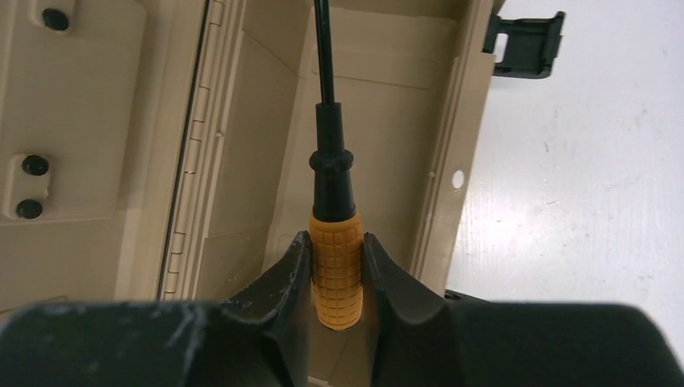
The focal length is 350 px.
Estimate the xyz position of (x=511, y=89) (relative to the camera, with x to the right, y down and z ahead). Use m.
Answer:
(0.206, -0.132, 0.431)

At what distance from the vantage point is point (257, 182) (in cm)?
41.5

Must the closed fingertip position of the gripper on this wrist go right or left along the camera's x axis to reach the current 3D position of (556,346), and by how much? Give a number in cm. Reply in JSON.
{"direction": "right", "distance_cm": 2.0}

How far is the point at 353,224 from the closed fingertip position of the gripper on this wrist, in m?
0.02

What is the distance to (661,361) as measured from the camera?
3.0cm

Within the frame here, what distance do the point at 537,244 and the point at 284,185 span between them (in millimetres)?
336

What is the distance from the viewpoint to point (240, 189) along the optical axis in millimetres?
378

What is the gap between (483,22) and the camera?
0.27 meters

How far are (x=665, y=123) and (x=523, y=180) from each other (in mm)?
164

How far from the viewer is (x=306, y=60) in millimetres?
471

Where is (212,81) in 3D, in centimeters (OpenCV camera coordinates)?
(-12.3, -10.4, 31.6)

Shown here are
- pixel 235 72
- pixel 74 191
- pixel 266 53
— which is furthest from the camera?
pixel 266 53

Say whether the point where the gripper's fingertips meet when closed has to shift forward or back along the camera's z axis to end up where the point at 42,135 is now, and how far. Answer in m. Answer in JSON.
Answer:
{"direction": "forward", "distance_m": 0.065}

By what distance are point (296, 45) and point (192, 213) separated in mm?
258

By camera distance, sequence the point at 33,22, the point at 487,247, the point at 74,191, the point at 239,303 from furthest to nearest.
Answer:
1. the point at 487,247
2. the point at 74,191
3. the point at 33,22
4. the point at 239,303

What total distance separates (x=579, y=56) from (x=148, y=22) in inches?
18.25

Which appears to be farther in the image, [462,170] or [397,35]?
[397,35]

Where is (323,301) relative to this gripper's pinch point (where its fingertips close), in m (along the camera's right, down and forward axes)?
(-0.008, 0.025, -0.011)

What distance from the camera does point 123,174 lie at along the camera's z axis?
0.954 feet

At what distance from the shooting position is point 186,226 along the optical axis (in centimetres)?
32.3

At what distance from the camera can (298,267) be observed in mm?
101

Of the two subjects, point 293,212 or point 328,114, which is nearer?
point 328,114

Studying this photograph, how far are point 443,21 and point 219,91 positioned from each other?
0.954ft

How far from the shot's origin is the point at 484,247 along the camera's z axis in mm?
441

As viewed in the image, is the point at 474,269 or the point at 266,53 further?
the point at 474,269

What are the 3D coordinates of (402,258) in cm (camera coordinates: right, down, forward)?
(7.4, 8.3, 45.4)

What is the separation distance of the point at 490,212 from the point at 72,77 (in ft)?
1.42
